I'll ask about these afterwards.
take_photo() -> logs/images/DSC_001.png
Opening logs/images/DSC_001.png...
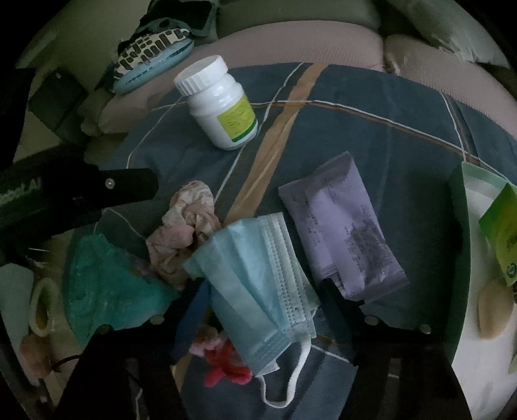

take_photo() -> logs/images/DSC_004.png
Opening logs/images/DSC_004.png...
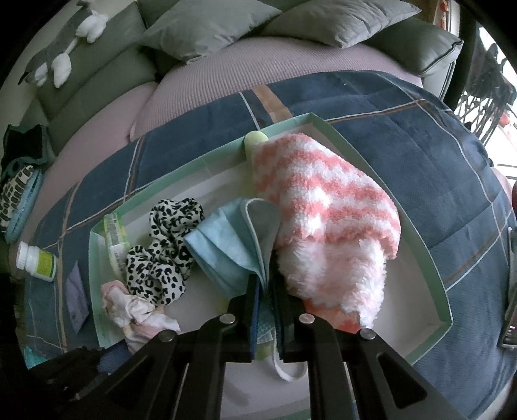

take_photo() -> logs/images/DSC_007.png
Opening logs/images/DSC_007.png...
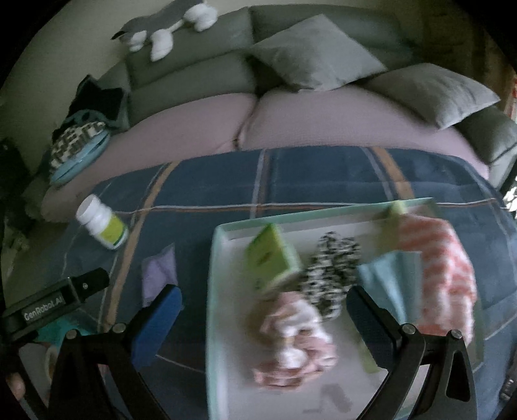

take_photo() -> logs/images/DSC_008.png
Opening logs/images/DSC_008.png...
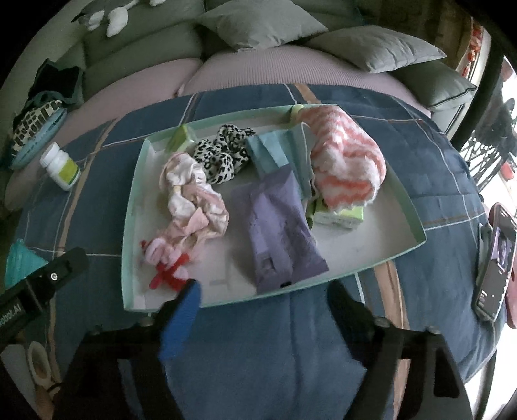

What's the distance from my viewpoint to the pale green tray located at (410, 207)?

17.0 cm

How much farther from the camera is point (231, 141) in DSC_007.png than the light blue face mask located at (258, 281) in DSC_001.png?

36.6 cm

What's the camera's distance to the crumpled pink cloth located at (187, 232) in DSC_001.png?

14.9 cm

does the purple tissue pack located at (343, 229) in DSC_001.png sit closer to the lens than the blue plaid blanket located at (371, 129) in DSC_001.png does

Yes

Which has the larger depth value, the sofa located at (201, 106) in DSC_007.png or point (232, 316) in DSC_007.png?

The sofa located at (201, 106) in DSC_007.png

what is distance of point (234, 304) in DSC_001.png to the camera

10.5 cm

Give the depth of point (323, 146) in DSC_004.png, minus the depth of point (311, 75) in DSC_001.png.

-10.2 cm

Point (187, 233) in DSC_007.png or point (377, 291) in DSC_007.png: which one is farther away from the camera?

Point (187, 233) in DSC_007.png

